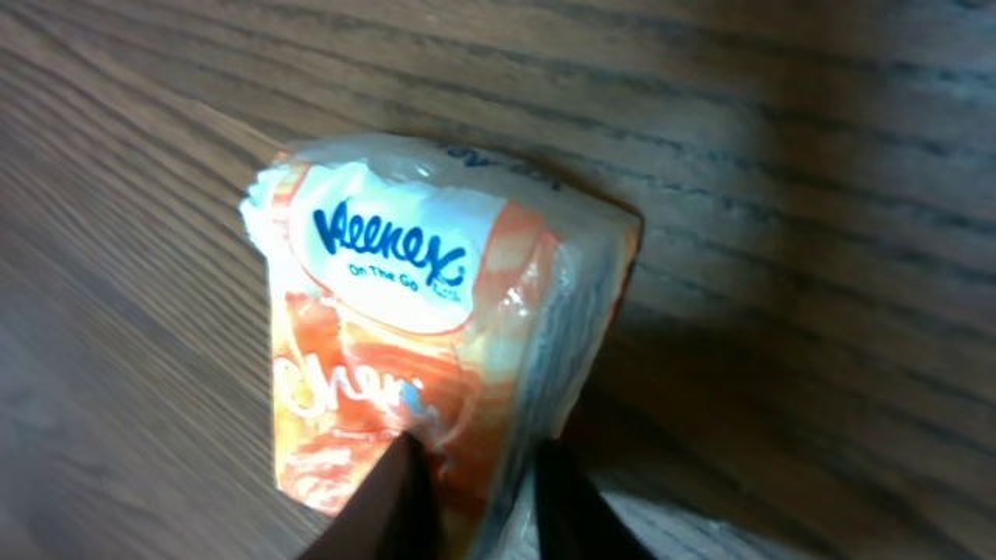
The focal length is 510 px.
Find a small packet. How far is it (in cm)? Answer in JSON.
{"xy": [447, 263], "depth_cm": 7.3}
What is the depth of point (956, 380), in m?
0.066
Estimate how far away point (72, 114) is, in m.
0.147
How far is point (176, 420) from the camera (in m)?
0.166
